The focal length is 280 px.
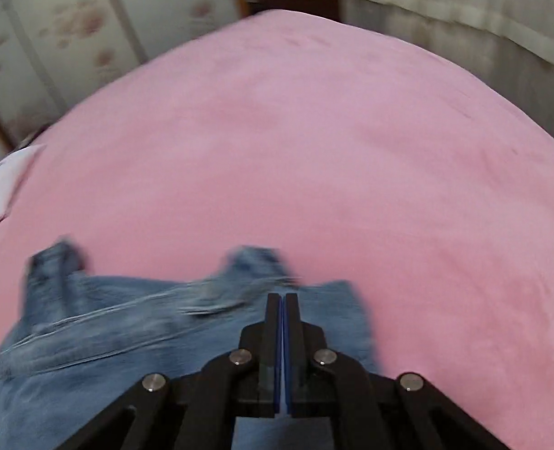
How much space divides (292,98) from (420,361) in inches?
12.78

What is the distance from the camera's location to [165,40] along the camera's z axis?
1.359 metres

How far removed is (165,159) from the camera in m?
0.337

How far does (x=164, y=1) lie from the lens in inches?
45.99

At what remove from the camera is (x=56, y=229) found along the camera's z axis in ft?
1.107

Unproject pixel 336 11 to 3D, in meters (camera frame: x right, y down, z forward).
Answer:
(0.499, -1.847, 1.864)

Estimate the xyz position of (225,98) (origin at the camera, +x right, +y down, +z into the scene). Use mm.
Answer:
(-80, -196, 399)

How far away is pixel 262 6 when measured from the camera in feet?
5.469

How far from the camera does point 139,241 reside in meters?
0.254

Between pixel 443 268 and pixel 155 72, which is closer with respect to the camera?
pixel 443 268

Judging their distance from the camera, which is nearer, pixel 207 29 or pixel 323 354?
pixel 323 354

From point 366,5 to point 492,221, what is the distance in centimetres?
139.7

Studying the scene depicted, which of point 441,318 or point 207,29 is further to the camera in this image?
point 207,29

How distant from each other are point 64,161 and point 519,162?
825mm

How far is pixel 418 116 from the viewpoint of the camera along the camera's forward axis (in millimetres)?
250

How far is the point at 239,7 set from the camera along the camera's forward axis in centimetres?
132.6

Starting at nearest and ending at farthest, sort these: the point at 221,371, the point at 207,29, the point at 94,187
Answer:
the point at 221,371 < the point at 94,187 < the point at 207,29

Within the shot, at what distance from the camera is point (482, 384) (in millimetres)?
108

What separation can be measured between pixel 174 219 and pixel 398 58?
384 millimetres

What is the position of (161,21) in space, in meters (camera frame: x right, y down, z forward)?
(-0.703, -1.234, 1.257)

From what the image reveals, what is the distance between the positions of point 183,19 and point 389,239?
1798 millimetres

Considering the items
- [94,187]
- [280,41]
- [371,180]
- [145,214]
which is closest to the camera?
[371,180]

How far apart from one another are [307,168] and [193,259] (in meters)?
0.127
